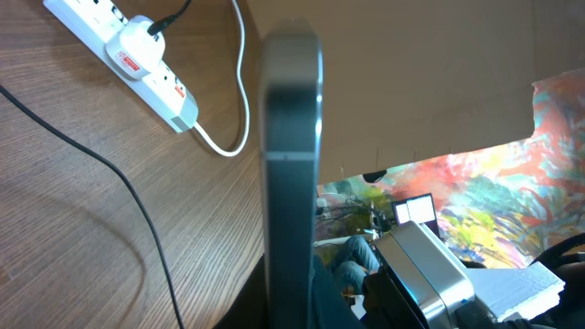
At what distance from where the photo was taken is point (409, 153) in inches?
35.38

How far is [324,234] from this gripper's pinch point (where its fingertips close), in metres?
2.479

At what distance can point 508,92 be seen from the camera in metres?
0.771

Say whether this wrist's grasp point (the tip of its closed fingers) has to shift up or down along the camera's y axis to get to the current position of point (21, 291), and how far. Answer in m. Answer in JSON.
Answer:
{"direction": "down", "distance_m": 0.063}

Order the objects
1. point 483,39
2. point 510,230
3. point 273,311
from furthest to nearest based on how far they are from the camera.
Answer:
point 510,230
point 483,39
point 273,311

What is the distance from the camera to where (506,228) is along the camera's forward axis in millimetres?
2553

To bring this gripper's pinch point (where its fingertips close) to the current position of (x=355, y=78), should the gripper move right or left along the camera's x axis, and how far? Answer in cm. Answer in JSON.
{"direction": "right", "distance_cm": 17.4}

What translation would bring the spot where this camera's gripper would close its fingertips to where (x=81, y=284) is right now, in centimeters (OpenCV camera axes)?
(-19.0, 7.4, 16.9)

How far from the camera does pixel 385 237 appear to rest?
0.147 metres

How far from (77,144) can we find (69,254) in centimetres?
10.3

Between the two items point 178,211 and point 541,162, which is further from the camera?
point 541,162

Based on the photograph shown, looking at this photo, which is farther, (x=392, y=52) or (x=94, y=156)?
(x=392, y=52)

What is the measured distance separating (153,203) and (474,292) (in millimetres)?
343

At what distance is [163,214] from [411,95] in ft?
2.338

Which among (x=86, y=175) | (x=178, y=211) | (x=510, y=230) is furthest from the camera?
(x=510, y=230)

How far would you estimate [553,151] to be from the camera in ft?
7.294

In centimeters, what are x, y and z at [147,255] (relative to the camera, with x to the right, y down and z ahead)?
(-16.6, 10.3, 33.6)

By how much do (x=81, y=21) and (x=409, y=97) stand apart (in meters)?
0.752

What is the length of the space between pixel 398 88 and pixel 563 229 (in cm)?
270.3

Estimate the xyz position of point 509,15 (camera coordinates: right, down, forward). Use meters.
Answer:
(0.509, -0.354, 0.689)

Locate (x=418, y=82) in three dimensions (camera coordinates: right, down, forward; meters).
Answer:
(0.339, -0.225, 0.800)

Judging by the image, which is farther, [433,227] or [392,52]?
[433,227]

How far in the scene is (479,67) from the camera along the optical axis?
0.754 meters

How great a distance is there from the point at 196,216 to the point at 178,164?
78 mm

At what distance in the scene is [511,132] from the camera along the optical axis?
818 mm

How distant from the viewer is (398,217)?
2432 millimetres

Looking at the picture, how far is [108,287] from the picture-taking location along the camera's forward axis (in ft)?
0.940
